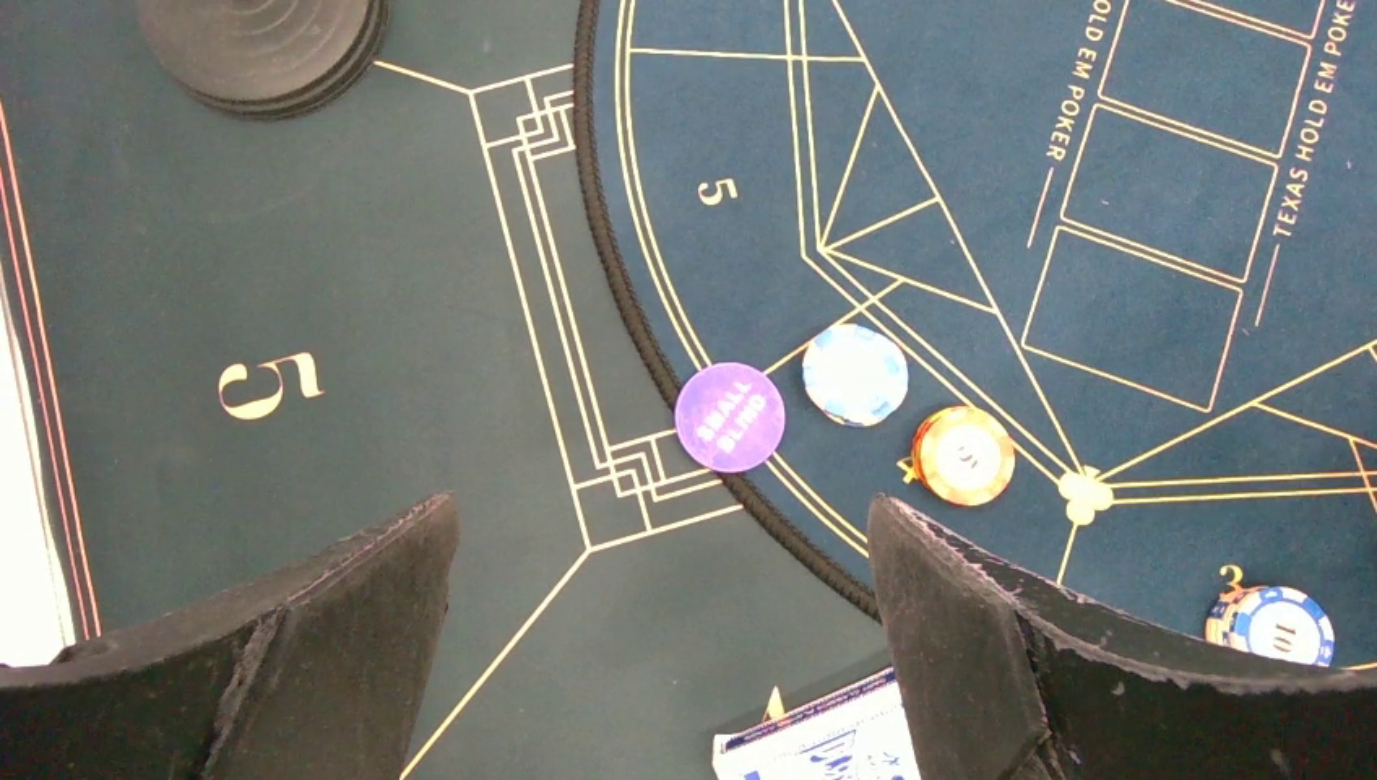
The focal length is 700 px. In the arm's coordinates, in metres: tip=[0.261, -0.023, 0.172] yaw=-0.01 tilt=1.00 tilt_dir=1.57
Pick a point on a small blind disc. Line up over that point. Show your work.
Small blind disc: pixel (729, 416)
Where the gripper would land: (681, 507)
Error right in the image ≈ 0.021 m
Error up in the image ≈ 0.039 m
Image right, in the arm's axes = (cos(yaw), sin(yaw)) = (cos(-0.01), sin(-0.01)) = (1.000, -0.010)
Image up, in the arm's axes = (-sin(yaw), cos(yaw)) = (0.010, 1.000)
Move = error right * image right + error up * image up = 0.021 * (1.000, -0.010) + 0.039 * (0.010, 1.000) = (0.021, 0.039) m
New position = tip + move = (0.261, -0.023) + (0.021, 0.039) = (0.282, 0.016) m
Distance to move = sqrt(0.021^2 + 0.039^2) = 0.044 m
Lined up already (within 0.02 m)? 0.044 >= 0.02, so no
